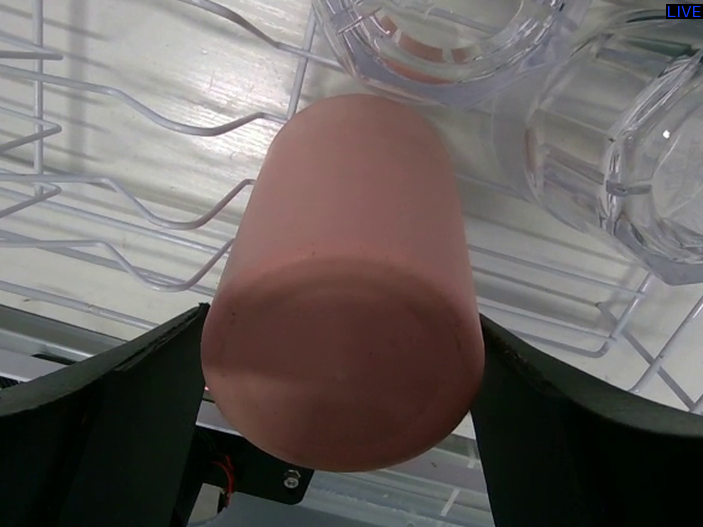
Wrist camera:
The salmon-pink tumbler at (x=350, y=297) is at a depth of nine centimetres.
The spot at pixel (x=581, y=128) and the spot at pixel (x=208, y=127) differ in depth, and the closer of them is the spot at pixel (x=581, y=128).
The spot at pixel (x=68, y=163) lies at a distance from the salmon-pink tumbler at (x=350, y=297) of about twenty-two centimetres.
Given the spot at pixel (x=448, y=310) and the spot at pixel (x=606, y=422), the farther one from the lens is the spot at pixel (x=448, y=310).
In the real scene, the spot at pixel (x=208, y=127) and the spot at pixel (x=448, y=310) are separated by eighteen centimetres, point to point.
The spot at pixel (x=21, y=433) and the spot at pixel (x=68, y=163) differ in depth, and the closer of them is the spot at pixel (x=21, y=433).
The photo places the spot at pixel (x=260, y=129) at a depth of twenty-three centimetres.
